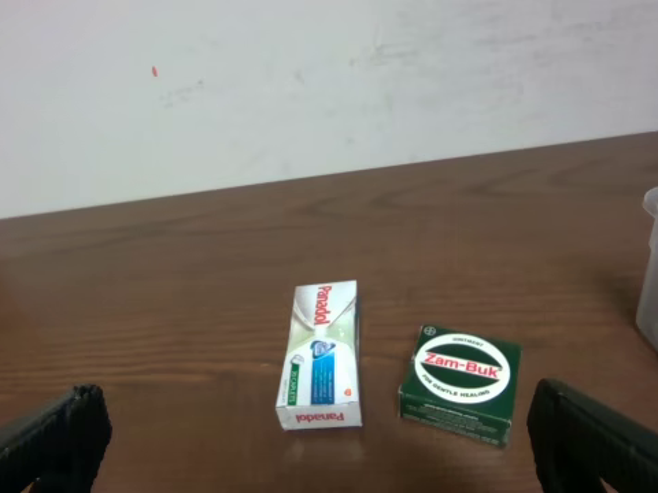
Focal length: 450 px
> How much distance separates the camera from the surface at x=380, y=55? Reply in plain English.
53.8 cm, roughly.
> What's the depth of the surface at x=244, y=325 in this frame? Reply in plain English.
37.1 cm from the camera.
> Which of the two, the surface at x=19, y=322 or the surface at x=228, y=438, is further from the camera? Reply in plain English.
That would be the surface at x=19, y=322.
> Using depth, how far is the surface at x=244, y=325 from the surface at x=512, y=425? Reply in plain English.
About 21.1 cm.
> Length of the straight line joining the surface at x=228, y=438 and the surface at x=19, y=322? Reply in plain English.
Looks like 27.0 cm.
